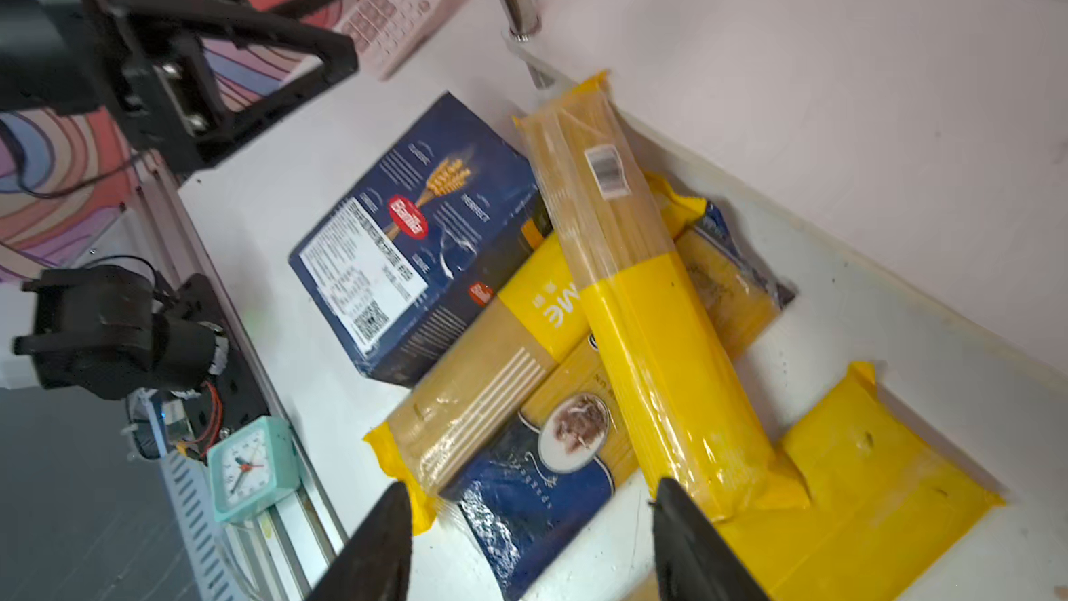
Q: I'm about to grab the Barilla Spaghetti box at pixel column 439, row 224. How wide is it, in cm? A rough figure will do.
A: around 19 centimeters
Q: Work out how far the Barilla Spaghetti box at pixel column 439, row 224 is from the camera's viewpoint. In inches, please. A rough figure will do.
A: around 14 inches
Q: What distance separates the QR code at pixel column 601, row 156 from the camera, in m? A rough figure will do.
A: around 0.32 meters
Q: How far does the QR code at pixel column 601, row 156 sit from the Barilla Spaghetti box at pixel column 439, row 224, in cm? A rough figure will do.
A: around 13 centimeters
